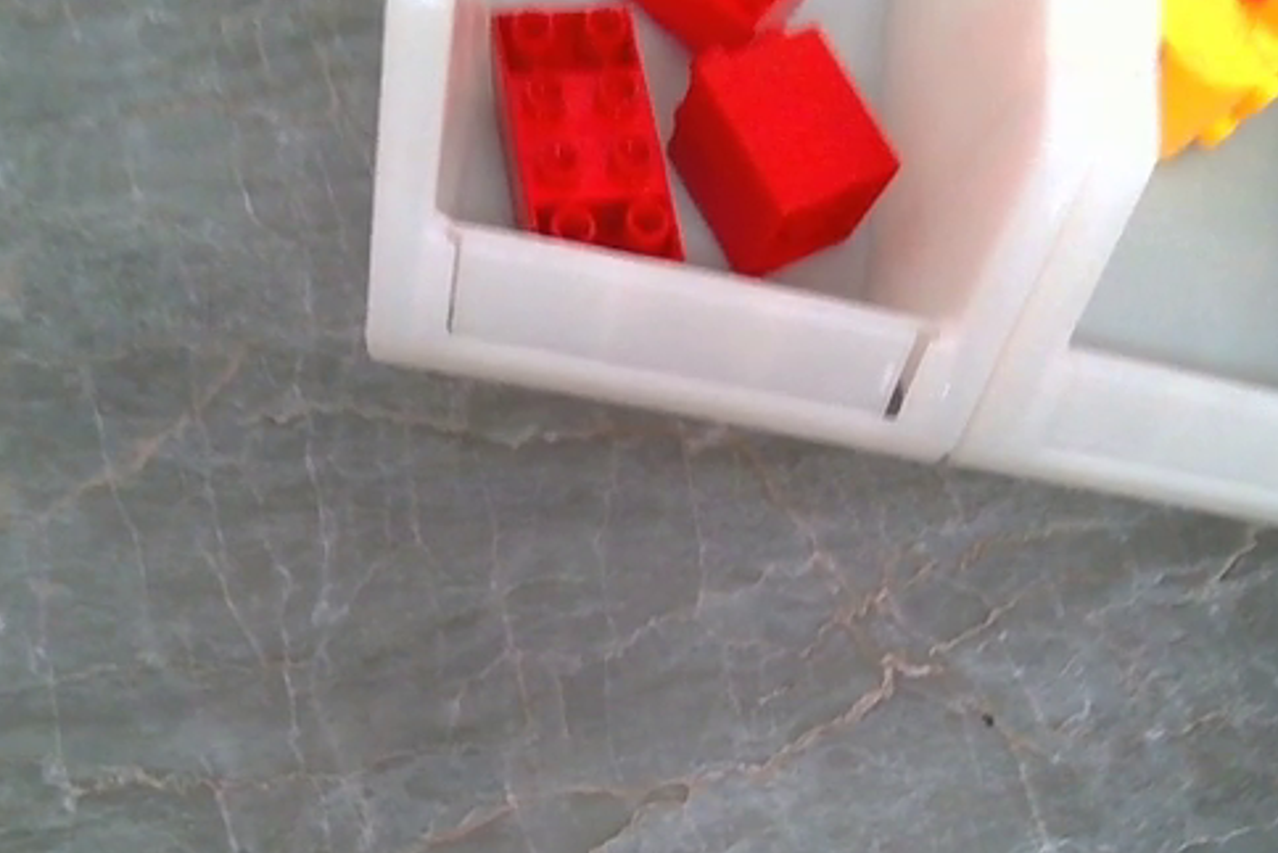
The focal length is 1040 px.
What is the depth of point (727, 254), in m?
0.244
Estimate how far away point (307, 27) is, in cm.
24.0
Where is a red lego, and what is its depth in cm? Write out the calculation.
Location: (782, 154)
Endpoints: (721, 50), (834, 245)
Apparent size = sqrt((834 - 721)^2 + (245 - 50)^2) = 225 px
Actual size: about 4.9 cm
Depth = focal length * actual size / apparent size = 1040 * 4.9 / 225 = 22.6 cm
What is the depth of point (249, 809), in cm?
20.3
